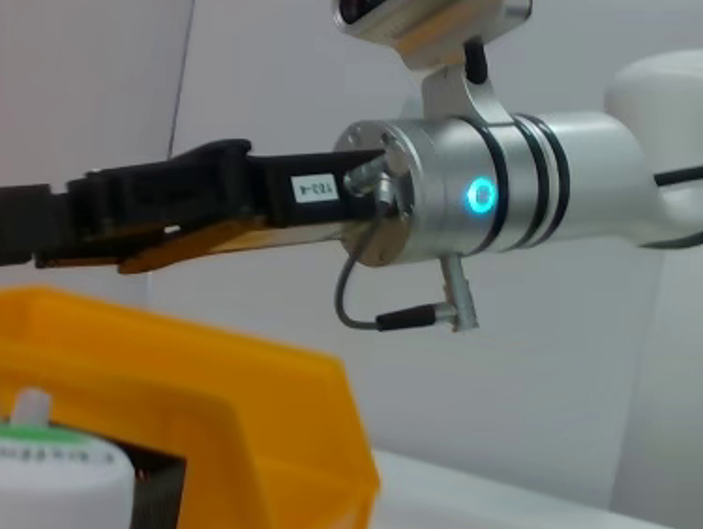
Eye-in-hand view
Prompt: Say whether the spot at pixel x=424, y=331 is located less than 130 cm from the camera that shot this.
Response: yes

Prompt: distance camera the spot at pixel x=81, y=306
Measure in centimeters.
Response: 63.6 cm

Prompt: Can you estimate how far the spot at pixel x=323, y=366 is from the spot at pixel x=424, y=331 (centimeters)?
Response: 33.8 cm

